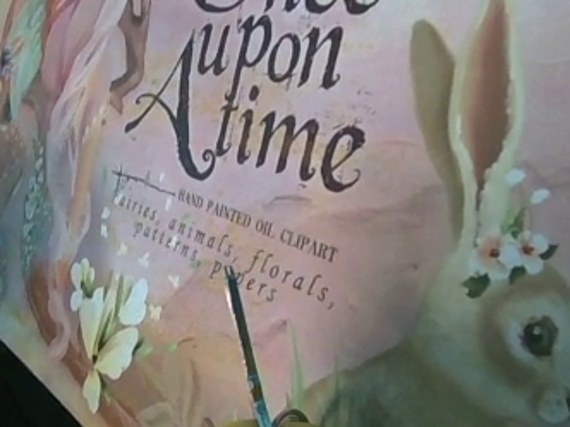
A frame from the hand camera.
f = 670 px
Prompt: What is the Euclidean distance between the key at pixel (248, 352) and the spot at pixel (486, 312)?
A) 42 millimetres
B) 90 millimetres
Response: A) 42 millimetres

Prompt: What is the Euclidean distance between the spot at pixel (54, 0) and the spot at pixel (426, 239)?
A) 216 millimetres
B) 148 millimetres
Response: B) 148 millimetres

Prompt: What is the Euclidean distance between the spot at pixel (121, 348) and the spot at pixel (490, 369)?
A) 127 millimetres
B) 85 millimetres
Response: B) 85 millimetres

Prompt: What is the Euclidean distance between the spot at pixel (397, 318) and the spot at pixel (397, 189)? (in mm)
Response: 17 millimetres.

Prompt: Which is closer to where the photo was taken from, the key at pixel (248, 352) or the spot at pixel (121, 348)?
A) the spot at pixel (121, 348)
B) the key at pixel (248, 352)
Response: B) the key at pixel (248, 352)

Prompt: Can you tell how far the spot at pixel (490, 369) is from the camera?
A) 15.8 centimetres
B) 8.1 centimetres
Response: B) 8.1 centimetres

